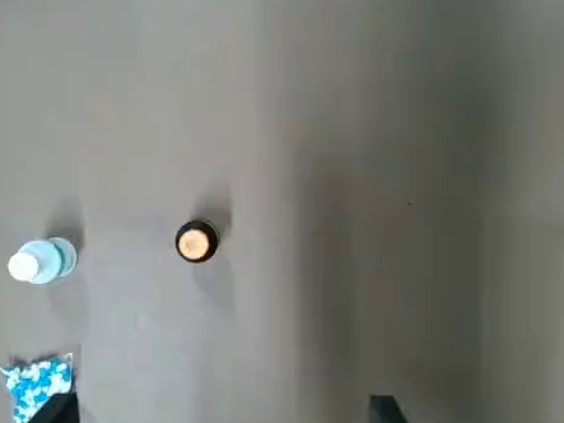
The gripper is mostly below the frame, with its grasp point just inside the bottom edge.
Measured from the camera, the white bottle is 51.3 centimeters away.
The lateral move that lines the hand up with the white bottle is 21.0 centimeters to the left.
